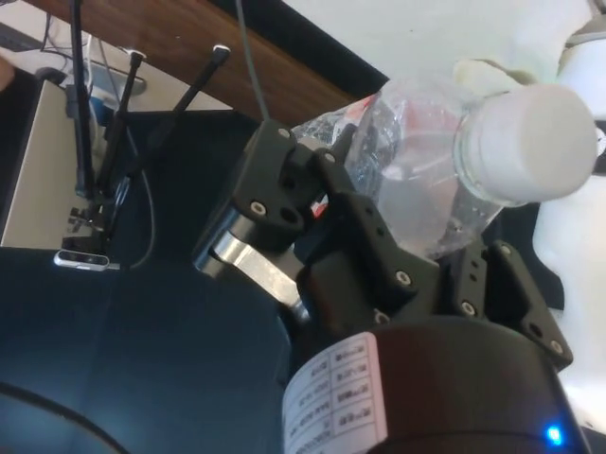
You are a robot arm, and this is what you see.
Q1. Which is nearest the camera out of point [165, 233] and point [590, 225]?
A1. Point [590, 225], by the look of it.

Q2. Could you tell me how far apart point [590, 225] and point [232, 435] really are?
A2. About 1.20 meters, straight-line.

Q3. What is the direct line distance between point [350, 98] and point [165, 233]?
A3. Estimated: 0.77 meters.

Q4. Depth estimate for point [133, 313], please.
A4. Its depth is about 1.71 meters.

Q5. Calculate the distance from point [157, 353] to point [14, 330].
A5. I'd say 0.65 meters.

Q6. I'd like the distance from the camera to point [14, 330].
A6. It's about 1.98 meters away.

